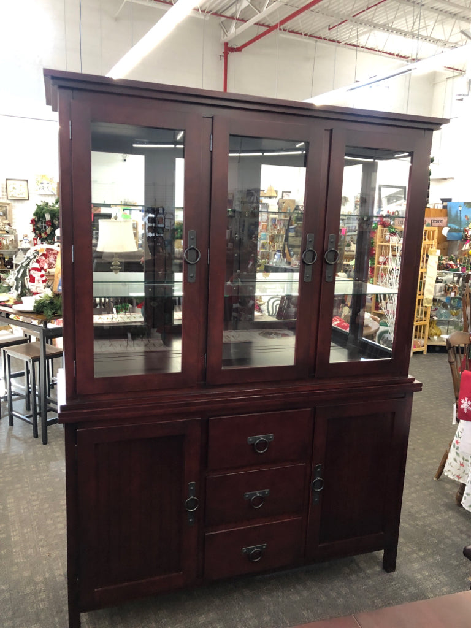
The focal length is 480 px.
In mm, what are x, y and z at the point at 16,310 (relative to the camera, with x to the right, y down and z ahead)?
(-1634, -25, 3611)

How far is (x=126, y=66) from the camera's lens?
21.1ft

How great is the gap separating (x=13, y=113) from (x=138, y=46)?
2.75 meters

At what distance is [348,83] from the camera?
9188mm

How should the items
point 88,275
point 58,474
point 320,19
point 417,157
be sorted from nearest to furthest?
point 88,275 < point 417,157 < point 58,474 < point 320,19

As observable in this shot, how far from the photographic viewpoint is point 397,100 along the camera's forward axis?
985 centimetres

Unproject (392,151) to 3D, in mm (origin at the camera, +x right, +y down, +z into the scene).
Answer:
(644, -664, 1979)

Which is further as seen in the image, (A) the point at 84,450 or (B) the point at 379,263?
(B) the point at 379,263

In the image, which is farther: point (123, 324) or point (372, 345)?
point (372, 345)

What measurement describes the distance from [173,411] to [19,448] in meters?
2.12

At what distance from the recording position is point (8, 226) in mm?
7680

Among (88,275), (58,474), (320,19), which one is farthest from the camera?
(320,19)

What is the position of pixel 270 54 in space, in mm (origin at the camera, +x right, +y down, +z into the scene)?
(613, -4595, 8547)

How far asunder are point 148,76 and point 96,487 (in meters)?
7.43

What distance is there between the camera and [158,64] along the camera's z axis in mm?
7742

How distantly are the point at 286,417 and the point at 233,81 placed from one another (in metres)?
7.84

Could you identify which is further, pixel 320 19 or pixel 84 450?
pixel 320 19

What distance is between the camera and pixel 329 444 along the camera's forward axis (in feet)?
6.83

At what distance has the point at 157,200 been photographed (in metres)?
1.77

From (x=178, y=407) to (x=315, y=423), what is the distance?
1.96 ft

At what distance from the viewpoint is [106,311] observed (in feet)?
5.81

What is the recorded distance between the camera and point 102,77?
4.97 feet

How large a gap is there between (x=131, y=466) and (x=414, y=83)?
1056cm
